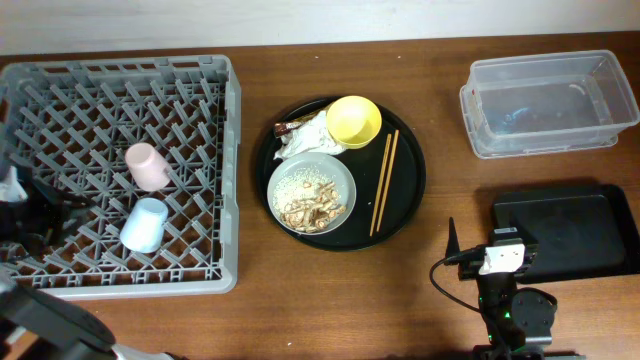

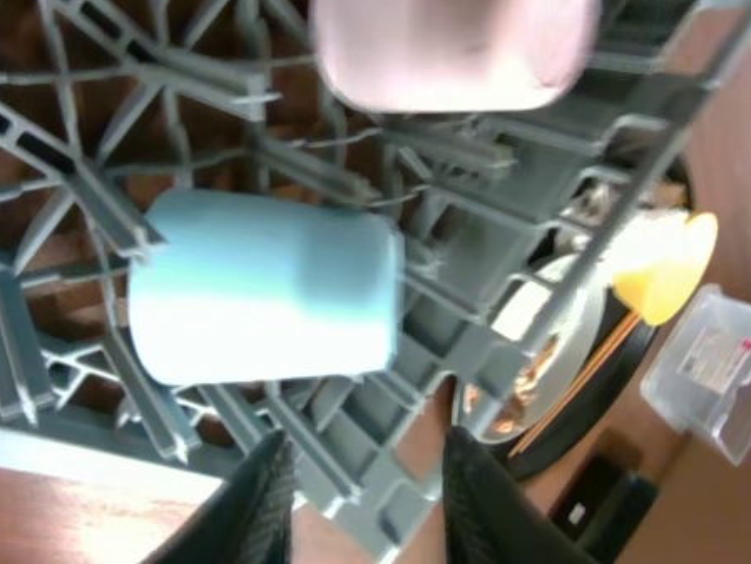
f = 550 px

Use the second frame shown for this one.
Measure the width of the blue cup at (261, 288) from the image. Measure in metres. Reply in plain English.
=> From the image, the width of the blue cup at (261, 288) is estimated at 0.089 m.
